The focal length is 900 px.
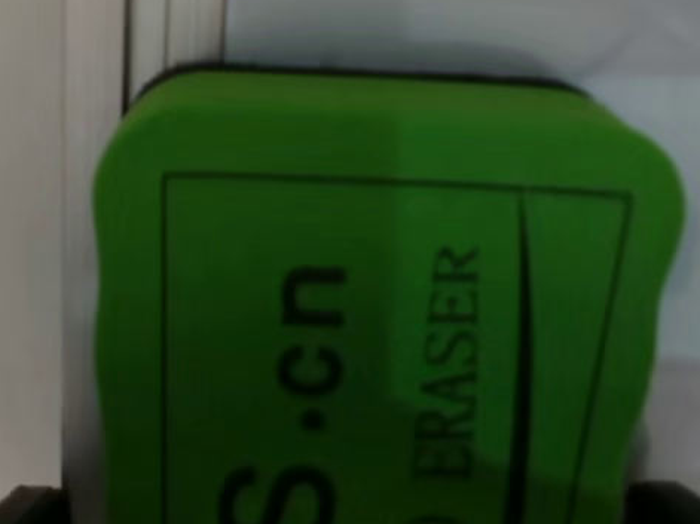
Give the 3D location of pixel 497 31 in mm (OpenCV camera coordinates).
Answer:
(20, -31, 124)

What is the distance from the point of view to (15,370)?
0.478 ft

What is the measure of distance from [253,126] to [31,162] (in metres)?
0.05

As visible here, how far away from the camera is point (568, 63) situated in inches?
4.98

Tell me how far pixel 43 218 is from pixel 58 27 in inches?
1.14

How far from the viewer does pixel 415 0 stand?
0.401ft

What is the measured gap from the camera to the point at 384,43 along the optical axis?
12.4cm

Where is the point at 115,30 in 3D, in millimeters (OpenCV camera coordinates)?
(-31, -31, 120)

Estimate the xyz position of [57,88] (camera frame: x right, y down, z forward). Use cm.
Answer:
(-4.1, -2.5, 12.7)

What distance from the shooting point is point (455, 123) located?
100 mm

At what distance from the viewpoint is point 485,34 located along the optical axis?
0.408 ft

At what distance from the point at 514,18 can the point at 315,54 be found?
27mm

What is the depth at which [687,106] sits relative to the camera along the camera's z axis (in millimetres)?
130

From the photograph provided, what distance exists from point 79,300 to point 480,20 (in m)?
0.07

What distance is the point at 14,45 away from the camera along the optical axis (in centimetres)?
12.5

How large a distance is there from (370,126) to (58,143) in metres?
0.05

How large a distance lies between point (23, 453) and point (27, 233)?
41mm

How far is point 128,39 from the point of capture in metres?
0.12
